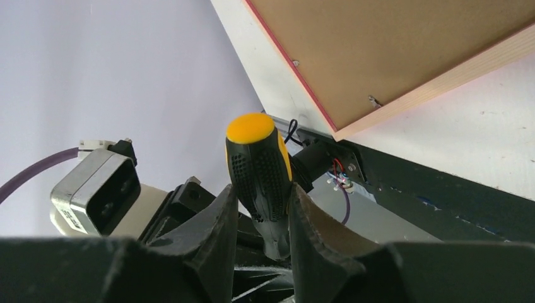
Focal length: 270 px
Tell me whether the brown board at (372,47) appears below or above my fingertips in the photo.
above

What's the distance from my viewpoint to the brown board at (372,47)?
about 26.3 centimetres

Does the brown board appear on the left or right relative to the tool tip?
right

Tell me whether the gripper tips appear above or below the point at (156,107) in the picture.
below

